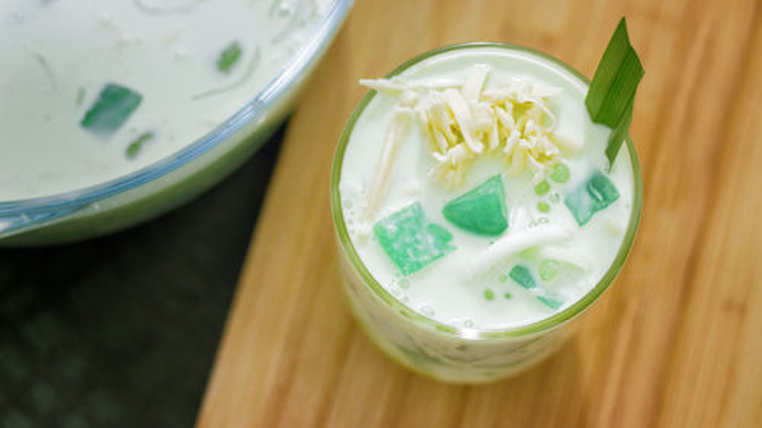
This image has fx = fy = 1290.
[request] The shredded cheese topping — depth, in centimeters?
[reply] 33.5 cm
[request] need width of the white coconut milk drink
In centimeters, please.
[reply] 7.9 cm
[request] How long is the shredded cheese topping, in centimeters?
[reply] 6.0 cm
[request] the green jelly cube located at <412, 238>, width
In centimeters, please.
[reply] 1.7 cm
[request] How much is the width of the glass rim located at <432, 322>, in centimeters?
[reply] 7.7 cm
